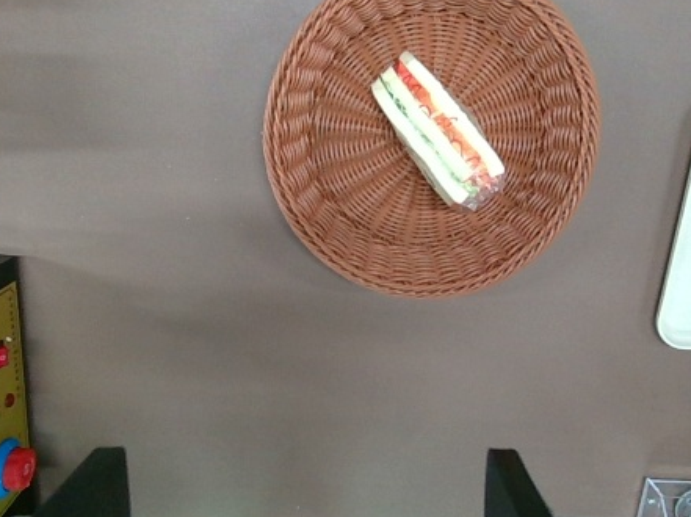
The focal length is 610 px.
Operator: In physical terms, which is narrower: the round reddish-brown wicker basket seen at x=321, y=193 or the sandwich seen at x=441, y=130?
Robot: sandwich
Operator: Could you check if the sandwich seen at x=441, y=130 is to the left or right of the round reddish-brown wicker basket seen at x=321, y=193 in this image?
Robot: right
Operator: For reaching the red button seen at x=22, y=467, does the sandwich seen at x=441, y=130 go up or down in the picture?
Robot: down
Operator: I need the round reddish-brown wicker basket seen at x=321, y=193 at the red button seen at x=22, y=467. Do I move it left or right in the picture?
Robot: left
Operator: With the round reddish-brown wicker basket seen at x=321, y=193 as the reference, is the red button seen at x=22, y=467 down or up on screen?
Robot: down
